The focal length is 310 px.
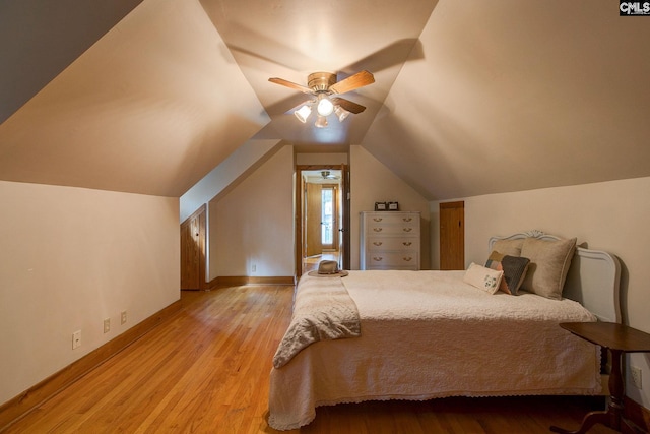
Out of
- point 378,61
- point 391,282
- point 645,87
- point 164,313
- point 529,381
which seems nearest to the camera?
point 645,87

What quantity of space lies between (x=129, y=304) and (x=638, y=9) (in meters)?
3.86

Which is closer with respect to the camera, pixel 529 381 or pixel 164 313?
pixel 529 381

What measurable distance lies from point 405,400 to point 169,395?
62.2 inches

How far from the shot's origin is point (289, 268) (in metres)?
5.33

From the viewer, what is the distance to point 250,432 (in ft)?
5.77

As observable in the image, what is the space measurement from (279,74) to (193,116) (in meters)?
0.77

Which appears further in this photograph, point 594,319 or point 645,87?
point 594,319

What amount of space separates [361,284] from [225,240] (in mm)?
3354

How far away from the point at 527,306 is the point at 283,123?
3158 mm

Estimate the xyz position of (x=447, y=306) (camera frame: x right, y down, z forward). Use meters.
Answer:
(0.78, 0.57, 2.01)

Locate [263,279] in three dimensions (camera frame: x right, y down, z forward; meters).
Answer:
(-1.04, 1.05, 5.33)

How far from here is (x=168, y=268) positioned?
3.72m

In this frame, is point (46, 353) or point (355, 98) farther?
point (355, 98)

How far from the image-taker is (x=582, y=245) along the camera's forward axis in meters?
2.20

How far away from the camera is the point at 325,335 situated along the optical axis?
6.07ft

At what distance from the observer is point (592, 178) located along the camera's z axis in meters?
2.09

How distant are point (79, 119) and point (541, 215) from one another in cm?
335

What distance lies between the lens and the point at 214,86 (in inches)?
94.6

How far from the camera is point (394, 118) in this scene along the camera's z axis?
3352 mm

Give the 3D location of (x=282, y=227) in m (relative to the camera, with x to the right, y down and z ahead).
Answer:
(-0.72, 0.17, 5.32)

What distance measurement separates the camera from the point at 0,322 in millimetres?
1759

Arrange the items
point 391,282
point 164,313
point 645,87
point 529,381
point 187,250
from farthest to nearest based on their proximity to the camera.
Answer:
point 187,250, point 164,313, point 391,282, point 529,381, point 645,87
